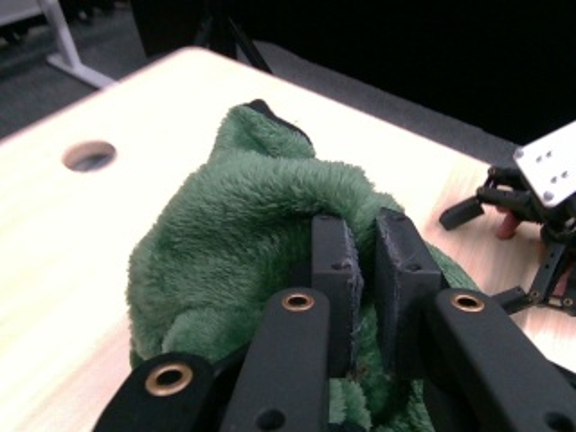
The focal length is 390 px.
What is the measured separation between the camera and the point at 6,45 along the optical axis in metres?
1.880

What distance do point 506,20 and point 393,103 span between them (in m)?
0.590

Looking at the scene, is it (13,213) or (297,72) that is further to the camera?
(297,72)

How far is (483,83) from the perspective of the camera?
1.354 meters

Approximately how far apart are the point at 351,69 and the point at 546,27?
71.9 cm

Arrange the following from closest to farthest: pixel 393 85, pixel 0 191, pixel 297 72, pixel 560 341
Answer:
pixel 560 341, pixel 0 191, pixel 393 85, pixel 297 72

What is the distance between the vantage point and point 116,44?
194.1 cm

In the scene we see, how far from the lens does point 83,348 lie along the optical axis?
0.951 feet

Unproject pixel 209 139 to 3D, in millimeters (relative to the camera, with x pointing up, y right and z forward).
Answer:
(86, -87, 449)

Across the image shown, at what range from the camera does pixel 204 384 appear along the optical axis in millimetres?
57

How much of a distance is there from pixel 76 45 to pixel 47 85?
0.327 m

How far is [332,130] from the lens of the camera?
471 mm

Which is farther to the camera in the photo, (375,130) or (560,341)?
(375,130)

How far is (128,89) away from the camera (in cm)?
50.6

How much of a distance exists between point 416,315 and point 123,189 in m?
0.369

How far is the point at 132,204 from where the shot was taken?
381 mm

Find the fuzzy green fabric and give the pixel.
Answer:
[240, 225]

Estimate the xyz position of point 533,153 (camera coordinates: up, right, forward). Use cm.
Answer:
(4.5, 17.9, 26.8)
